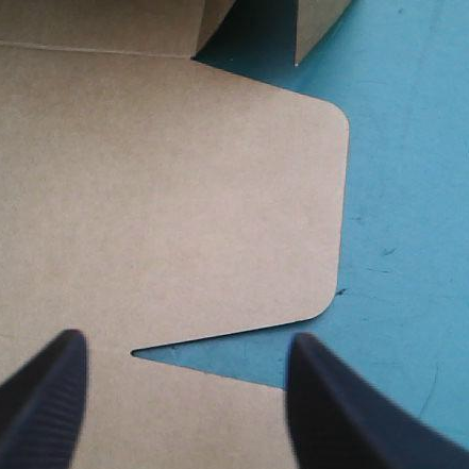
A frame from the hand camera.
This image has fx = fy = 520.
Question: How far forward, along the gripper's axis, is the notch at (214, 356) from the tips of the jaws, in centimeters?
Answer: approximately 11.8 centimeters

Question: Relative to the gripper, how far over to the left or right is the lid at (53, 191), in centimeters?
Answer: left by 7.4 centimeters

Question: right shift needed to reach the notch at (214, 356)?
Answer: yes

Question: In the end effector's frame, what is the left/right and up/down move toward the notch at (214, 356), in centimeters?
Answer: right by 1.5 centimeters; down by 7.7 centimeters

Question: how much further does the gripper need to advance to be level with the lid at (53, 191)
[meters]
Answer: approximately 0.183 meters

